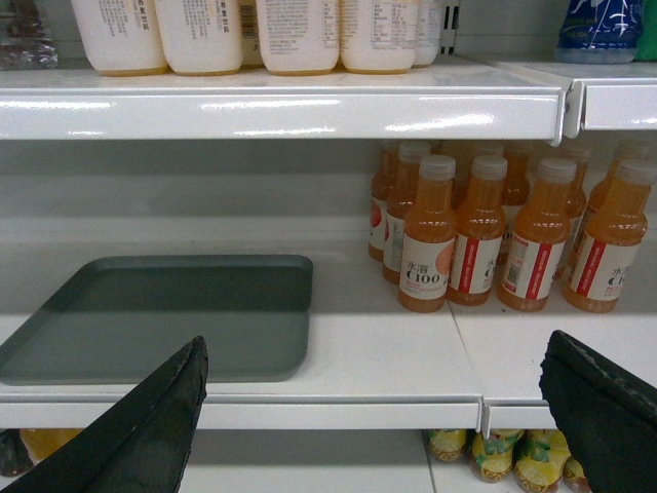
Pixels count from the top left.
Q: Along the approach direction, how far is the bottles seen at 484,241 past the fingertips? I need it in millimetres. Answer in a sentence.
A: Counting only the direction the gripper points, the bottles seen at 484,241 is ahead of the jaw tips by 370mm.
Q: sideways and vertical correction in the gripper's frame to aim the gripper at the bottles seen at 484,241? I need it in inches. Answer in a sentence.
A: The in-plane displacement from the gripper axis to the bottles seen at 484,241 amounts to 6.6in right and 6.7in down.
